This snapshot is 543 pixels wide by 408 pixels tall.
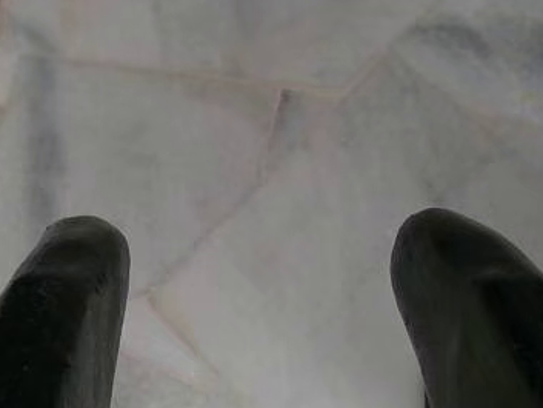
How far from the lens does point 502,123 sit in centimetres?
67.2

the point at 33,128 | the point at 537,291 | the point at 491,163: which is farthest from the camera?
the point at 33,128

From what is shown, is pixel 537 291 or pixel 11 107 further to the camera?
pixel 11 107

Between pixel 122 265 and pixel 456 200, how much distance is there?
605 mm

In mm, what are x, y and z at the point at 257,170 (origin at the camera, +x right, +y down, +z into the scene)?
(-17, -36, 700)

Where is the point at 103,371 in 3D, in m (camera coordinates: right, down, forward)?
(-0.022, 0.022, 0.082)

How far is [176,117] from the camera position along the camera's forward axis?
72.7 cm

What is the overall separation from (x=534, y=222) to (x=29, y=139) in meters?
0.58

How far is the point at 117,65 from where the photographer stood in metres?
0.75

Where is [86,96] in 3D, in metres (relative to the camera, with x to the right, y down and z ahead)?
(-0.226, -0.131, 0.754)

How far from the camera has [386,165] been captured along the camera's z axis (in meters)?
0.68

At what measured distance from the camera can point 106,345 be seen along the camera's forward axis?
8.4 centimetres

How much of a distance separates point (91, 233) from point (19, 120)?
74.4 centimetres

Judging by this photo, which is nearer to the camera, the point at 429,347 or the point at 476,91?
the point at 429,347

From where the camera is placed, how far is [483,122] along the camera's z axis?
674 mm

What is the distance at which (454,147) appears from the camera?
674mm

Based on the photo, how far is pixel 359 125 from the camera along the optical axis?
69.1 cm

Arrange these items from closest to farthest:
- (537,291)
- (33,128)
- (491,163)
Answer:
(537,291) → (491,163) → (33,128)

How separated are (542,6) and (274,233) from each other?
0.37 m

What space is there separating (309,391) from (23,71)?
52.2 centimetres

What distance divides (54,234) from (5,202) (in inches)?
28.64

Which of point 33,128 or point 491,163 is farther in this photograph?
point 33,128

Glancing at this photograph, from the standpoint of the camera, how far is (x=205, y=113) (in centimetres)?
72.1
